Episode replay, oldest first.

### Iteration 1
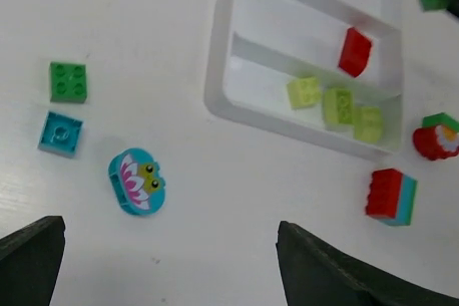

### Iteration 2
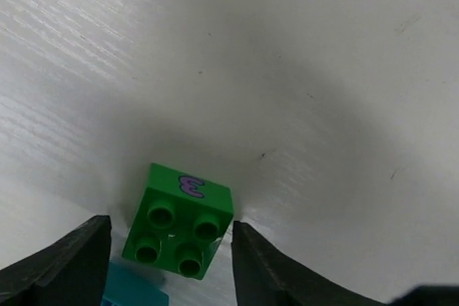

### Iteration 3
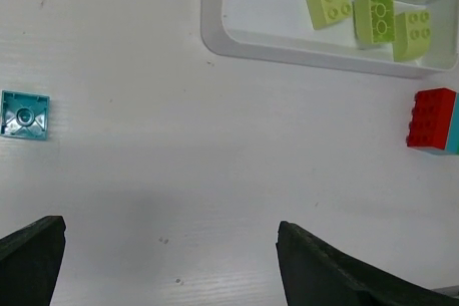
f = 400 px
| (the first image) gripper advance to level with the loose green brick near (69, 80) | 0.215 meters |
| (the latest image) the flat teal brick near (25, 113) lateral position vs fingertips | left by 0.108 meters |
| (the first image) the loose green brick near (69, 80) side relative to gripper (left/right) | left |
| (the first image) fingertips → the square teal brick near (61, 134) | 0.238 meters |
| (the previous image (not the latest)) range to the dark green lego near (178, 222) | 0.135 meters |
